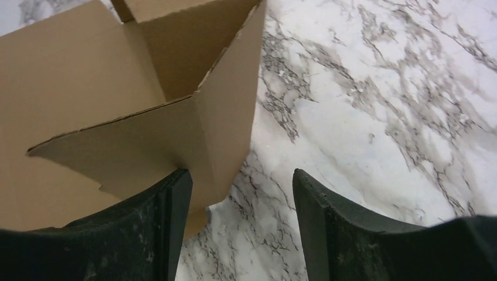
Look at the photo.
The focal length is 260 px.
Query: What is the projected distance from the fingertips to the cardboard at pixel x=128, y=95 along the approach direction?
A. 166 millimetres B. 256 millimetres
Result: A
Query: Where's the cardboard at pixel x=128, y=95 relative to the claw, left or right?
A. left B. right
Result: A
